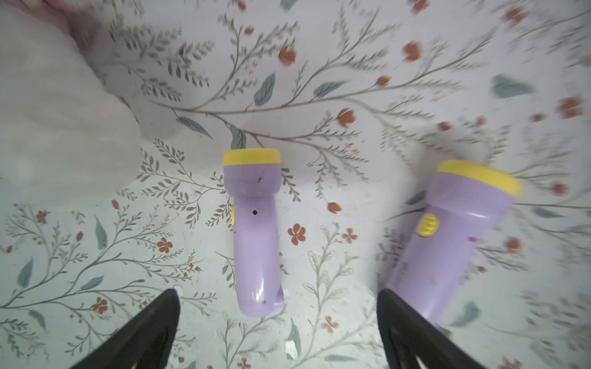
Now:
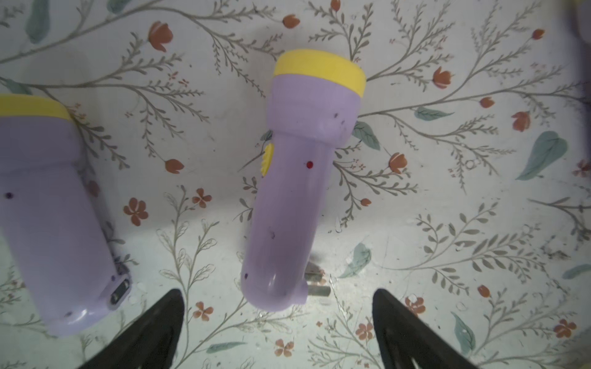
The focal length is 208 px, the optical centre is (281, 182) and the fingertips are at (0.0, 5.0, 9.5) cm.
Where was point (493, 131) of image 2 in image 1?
out of view
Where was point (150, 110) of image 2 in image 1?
[326, 165]
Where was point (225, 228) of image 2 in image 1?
[362, 263]
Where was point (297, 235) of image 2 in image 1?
[450, 287]
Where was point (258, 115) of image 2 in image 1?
[407, 185]
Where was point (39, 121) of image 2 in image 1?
[274, 167]
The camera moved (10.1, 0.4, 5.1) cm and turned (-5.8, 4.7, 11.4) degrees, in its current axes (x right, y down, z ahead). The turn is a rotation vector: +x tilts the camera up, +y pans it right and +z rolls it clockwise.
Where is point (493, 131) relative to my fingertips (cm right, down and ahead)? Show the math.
In image 1: out of view, so can't triangulate
Estimated depth ≈ 12.4 cm
Right of the camera ≈ 12.8 cm
Down from the camera ≈ -2.9 cm
From the fingertips = (right, down, depth) - fingertips = (12.8, -2.9, 12.4) - (0.0, 5.0, 9.5) = (12.8, -7.9, 2.9) cm
Between the fingers? no
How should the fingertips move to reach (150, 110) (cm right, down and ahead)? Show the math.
In image 1: (326, 165)
Lens distortion: small
Corrected for the turn = (326, 165) rotated by (5.8, -4.7, -11.4) degrees = (303, 137)
Disparity in x = 303 - 150 = 153 px
Pixels from centre = 303 - 281 = 22 px
Depth = (focal length × move right - pixels from centre × move ahead) / disparity = (208 × 10.1 - 22 × 5.1) / 153 = (2100.8 - 112.2) / 153 = 1988.6 / 153 = 13.0 cm
Right of the camera ≈ -8.2 cm
Down from the camera ≈ -4.3 cm
From the fingertips = (right, down, depth) - fingertips = (-8.2, -4.3, 13.0) - (0.0, 5.0, 9.5) = (-8.2, -9.3, 3.5) cm
Between the fingers? no
